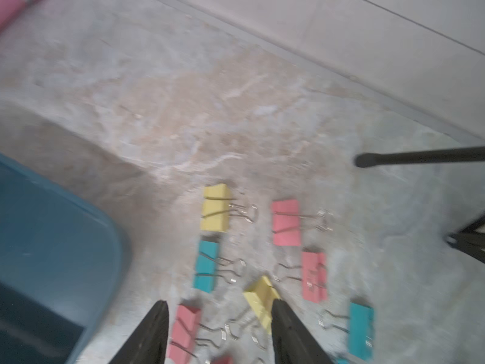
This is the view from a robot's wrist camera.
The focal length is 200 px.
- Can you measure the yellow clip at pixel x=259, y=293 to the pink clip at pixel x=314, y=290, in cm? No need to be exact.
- 6 cm
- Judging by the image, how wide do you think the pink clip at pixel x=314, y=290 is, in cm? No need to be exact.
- 3 cm
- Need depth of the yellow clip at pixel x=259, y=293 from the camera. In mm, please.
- 224 mm
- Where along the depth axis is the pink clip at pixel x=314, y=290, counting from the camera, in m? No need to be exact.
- 0.23 m
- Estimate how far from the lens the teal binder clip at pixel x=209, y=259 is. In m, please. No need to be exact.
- 0.23 m
